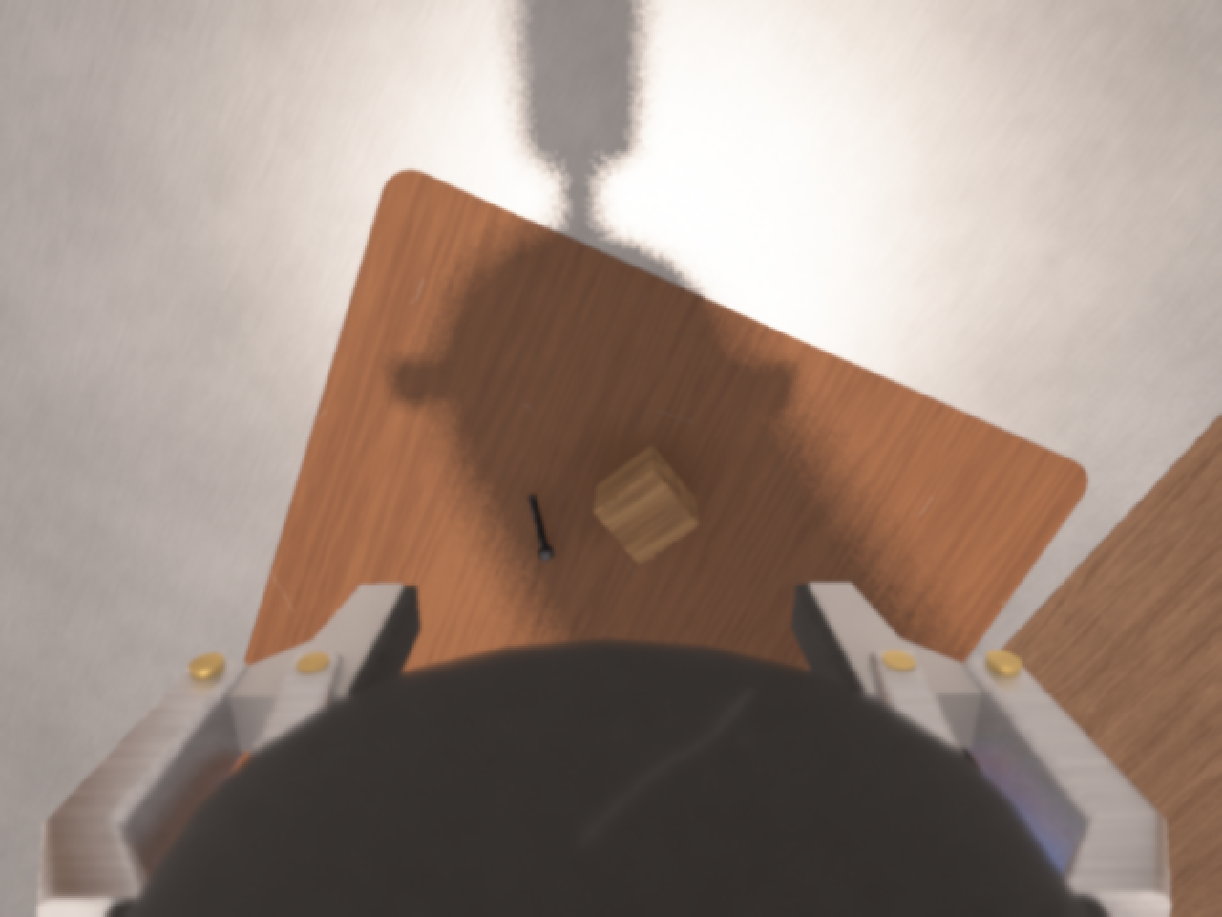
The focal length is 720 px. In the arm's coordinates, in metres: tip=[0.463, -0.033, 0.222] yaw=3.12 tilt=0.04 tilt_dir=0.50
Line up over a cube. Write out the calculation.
Cube: at (646, 505)
Going straight down, the gripper lands at: (619, 387)
Offset right in the image ≈ 0.011 m
Offset up in the image ≈ -0.038 m
Image right, in the arm's axes = (cos(yaw), sin(yaw)) = (cos(3.12), sin(3.12)) = (-1.000, 0.022)
Image up, in the arm's axes = (-sin(yaw), cos(yaw)) = (-0.022, -1.000)
Move = offset right × image right + offset up × image up = 0.011 × (-1.000, 0.022) + (-0.038) × (-0.022, -1.000) = (-0.010, 0.038) m
Target = tip + move = (0.463, -0.033) + (-0.010, 0.038) = (0.453, 0.005) m
Length of the move = √((-0.010)² + 0.038²) = 0.039 m
Lined up to begin with (within 0.02 m)? 0.039 ≥ 0.02, so no
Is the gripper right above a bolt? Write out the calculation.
Bolt: at (539, 528)
Going straight down, the gripper lands at: (619, 387)
Offset right in the image ≈ -0.033 m
Offset up in the image ≈ -0.060 m
Image right, in the arm's axes = (cos(yaw), sin(yaw)) = (cos(3.12), sin(3.12)) = (-1.000, 0.022)
Image up, in the arm's axes = (-sin(yaw), cos(yaw)) = (-0.022, -1.000)
Move = offset right × image right + offset up × image up = -0.033 × (-1.000, 0.022) + (-0.060) × (-0.022, -1.000) = (0.034, 0.059) m
Target = tip + move = (0.463, -0.033) + (0.034, 0.059) = (0.497, 0.026) m
Length of the move = √(0.034² + 0.059²) = 0.068 m
Lined up (within 0.02 m)? 0.068 ≥ 0.02, so no
